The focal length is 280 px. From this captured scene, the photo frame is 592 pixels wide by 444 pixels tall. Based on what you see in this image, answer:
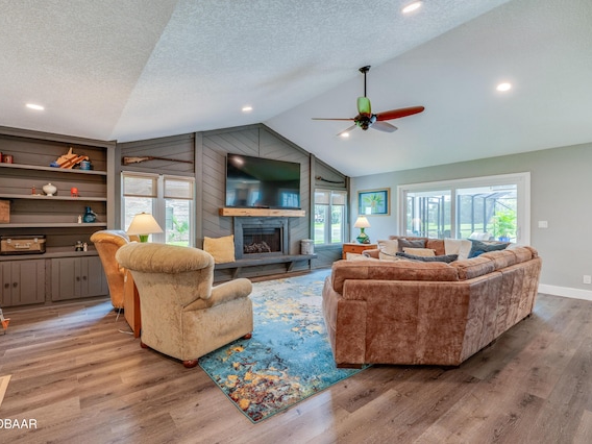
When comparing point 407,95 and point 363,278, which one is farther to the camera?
point 407,95

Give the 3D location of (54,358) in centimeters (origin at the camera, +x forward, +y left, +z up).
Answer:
(240, 212, -119)

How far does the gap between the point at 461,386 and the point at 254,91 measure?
3672 millimetres

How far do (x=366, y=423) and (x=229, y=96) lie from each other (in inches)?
141

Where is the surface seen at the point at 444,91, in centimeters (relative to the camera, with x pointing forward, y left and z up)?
(390, -201, 178)

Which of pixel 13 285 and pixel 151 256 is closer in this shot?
pixel 151 256

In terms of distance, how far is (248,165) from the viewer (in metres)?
5.71

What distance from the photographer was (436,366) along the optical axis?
94.1 inches

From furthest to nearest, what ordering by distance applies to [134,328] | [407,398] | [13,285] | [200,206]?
[200,206]
[13,285]
[134,328]
[407,398]

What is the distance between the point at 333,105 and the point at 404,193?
2964mm

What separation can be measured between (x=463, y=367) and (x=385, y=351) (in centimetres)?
71

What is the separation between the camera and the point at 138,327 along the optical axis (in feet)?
9.31

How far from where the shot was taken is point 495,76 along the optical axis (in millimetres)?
3441

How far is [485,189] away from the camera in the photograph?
5.48m

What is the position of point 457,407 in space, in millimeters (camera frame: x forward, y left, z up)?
(1880, -1050, -1211)

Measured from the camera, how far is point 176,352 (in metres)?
2.32

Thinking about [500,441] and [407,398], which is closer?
[500,441]

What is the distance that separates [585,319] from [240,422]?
4.32m

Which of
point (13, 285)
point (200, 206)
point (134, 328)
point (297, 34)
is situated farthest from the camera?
point (200, 206)

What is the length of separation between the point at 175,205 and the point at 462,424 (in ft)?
15.9

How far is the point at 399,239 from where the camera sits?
17.4 feet

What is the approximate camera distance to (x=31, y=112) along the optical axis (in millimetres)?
3007

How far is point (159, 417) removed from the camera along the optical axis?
170cm
